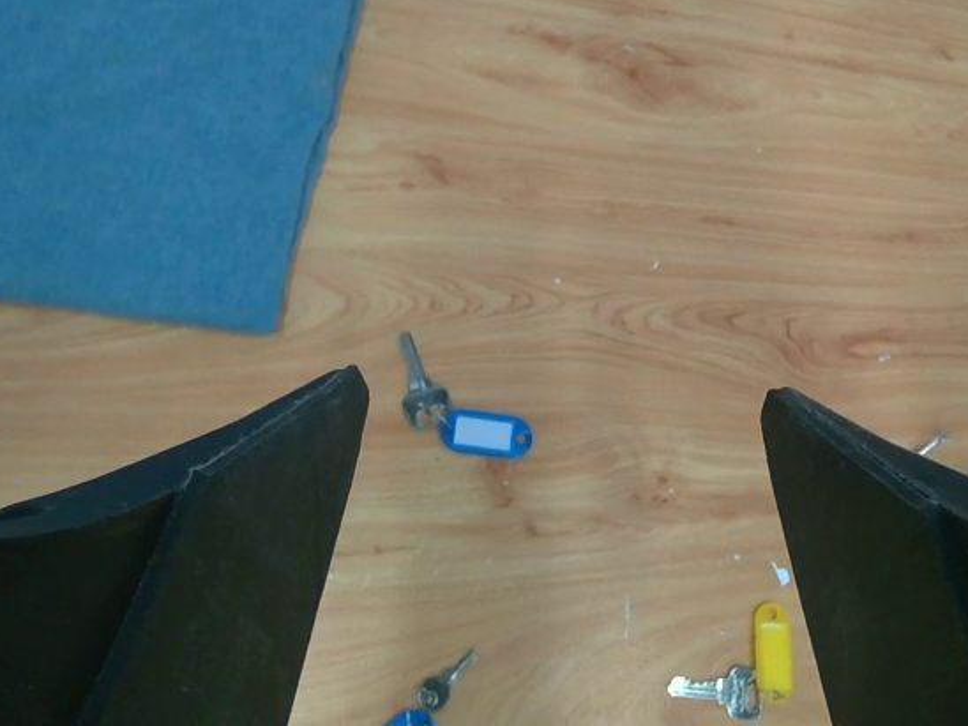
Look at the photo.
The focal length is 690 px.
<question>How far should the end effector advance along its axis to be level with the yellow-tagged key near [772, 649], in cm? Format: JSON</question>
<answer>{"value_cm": 1.6}</answer>
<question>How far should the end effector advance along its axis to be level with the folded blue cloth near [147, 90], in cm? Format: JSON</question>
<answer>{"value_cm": 23.2}</answer>
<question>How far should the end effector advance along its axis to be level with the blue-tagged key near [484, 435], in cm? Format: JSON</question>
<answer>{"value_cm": 9.8}</answer>
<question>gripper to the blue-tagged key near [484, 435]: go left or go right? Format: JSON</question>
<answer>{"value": "left"}</answer>
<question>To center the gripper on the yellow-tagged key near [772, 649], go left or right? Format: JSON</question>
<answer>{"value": "right"}</answer>
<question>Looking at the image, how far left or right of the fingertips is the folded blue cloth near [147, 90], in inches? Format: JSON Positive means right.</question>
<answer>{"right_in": -8.8}</answer>
